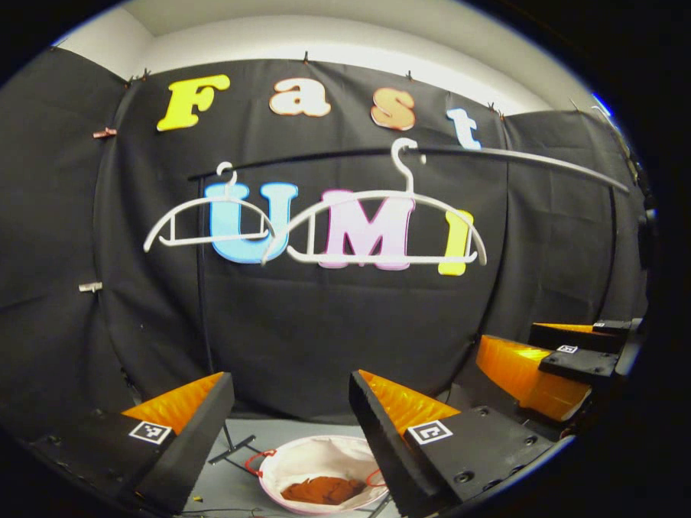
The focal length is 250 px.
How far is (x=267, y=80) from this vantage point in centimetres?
69.3

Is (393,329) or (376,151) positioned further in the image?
(393,329)

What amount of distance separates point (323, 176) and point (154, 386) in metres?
1.300

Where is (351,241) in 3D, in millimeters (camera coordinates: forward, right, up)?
(870, 22, 69)

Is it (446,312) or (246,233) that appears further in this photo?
(446,312)

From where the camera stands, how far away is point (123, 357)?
25.53 inches

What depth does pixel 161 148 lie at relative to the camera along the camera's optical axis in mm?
641

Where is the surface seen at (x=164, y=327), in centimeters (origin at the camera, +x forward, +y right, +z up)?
(76.6, -72.9, -32.7)

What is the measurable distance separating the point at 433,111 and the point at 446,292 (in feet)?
2.943

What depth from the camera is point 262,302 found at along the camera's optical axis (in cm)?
85.8

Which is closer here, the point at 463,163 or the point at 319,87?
the point at 319,87

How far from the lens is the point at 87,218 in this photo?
20.69 inches

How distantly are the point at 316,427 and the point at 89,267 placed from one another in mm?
1460

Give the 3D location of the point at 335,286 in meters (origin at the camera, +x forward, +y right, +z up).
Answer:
(0.885, -0.033, -0.112)

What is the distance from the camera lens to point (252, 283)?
0.837 meters

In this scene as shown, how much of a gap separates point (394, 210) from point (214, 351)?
96.2 cm

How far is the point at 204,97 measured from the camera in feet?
2.096

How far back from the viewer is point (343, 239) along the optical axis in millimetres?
864

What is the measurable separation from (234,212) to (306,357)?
71.0 centimetres

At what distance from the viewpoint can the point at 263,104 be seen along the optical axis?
716 mm

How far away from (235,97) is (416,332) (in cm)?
131.0
